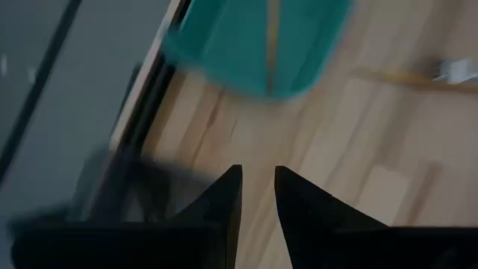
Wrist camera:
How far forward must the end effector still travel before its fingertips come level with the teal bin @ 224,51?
20 centimeters or so.
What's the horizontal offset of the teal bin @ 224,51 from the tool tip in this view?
3 centimeters to the left, roughly.
